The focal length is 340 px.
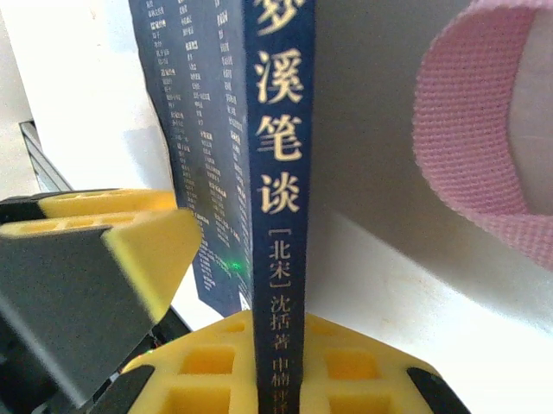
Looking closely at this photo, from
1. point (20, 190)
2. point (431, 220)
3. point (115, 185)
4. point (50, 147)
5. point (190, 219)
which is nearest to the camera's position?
point (431, 220)

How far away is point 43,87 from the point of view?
30.6 cm

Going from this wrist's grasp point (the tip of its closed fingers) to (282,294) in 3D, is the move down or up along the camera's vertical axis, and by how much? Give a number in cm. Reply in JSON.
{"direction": "up", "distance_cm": 2.0}

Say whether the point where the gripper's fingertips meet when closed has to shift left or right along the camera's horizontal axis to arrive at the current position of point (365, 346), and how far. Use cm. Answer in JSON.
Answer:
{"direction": "right", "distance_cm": 1.8}

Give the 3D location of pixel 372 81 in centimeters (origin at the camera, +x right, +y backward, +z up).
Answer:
(2.6, -8.9, 3.3)

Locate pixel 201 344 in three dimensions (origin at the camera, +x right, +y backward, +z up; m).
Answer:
(-0.016, -0.072, -0.029)

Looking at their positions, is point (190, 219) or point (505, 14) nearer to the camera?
point (505, 14)

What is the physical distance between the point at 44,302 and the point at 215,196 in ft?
0.21

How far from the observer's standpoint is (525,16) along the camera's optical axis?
0.204ft

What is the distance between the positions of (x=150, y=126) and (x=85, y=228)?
0.10 metres

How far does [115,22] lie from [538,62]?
0.18m

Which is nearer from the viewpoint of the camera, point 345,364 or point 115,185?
point 345,364

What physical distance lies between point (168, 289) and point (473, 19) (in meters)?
0.11

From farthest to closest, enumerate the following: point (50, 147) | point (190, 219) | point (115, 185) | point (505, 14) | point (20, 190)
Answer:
point (20, 190) > point (50, 147) > point (115, 185) > point (190, 219) > point (505, 14)

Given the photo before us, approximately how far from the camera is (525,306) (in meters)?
0.08

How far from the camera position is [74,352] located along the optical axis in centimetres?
10.1

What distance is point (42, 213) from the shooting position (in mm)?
150

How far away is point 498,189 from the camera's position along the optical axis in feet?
0.24

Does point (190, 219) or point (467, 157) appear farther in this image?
point (190, 219)

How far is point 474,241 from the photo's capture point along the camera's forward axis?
0.09 meters

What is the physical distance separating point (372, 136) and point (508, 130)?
0.03m

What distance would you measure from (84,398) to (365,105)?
121mm

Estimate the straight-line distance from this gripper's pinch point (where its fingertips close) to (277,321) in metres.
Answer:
0.04

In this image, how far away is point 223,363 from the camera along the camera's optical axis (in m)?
0.07

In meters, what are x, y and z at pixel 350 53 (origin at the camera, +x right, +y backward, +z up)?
(0.020, -0.091, 0.041)

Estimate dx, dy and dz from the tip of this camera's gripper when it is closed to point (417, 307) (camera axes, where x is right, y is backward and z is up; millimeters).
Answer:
(43, -11, 2)

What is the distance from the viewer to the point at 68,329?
0.324 ft
